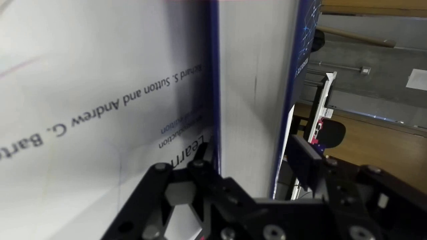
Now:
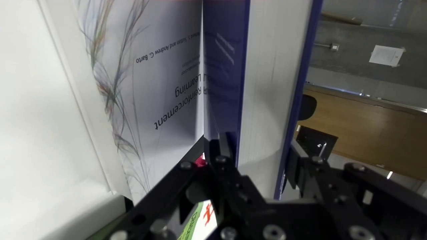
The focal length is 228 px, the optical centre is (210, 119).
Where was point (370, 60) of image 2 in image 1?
[407, 85]
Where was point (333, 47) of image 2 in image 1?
[363, 70]
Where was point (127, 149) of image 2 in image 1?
out of view
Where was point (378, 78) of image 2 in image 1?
[417, 105]
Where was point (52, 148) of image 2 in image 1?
out of view
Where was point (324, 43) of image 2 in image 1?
[353, 66]
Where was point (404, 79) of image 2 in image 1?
out of view
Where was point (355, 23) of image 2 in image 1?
[388, 45]
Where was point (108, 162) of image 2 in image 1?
out of view
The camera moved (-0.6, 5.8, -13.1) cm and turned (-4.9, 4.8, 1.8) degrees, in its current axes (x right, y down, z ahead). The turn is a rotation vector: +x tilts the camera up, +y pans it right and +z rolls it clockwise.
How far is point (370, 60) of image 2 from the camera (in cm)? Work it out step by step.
In image 1: (407, 85)
Lens distortion: small
Without the rotation = (407, 85) rotated by (4.9, -4.8, -1.8) degrees = (377, 62)
Parallax in x = 377 − 370 = 7 px, too small to triangulate
Estimated depth ≈ 295.4 cm
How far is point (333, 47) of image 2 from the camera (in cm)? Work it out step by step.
In image 1: (363, 70)
Lens distortion: small
Without the rotation = (363, 70) rotated by (4.9, -4.8, -1.8) degrees = (338, 48)
Parallax in x = 338 − 333 = 5 px, too small to triangulate
Estimated depth ≈ 305.7 cm
